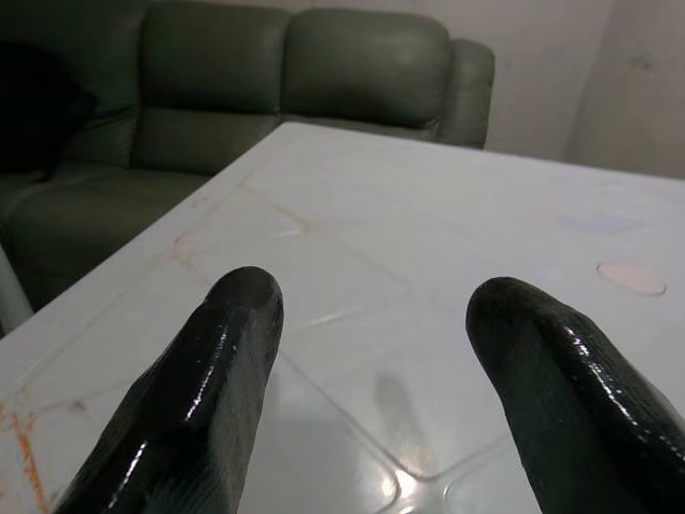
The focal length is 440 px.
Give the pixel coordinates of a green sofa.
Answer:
(267, 72)

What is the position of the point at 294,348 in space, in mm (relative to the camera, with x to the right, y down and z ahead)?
(-24, 46, 219)

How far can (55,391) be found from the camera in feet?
0.598

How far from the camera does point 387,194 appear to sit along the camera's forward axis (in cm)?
42.2

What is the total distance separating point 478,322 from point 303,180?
35.4 centimetres

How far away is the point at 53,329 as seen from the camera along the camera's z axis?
214 mm

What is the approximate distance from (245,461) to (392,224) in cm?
29.5

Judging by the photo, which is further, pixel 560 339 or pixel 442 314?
pixel 442 314

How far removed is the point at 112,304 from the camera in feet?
0.771

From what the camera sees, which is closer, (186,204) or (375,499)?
(375,499)

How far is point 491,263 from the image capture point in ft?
1.043

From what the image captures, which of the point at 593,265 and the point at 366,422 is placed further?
the point at 593,265

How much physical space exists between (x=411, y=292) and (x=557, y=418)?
203mm

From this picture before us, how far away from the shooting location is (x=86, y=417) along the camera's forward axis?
0.566 ft

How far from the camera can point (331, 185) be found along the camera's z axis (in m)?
0.429

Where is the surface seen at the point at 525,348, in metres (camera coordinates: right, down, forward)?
(0.033, 0.017, 0.080)

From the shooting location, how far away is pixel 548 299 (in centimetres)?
8.1

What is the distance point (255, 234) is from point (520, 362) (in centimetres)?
26.2
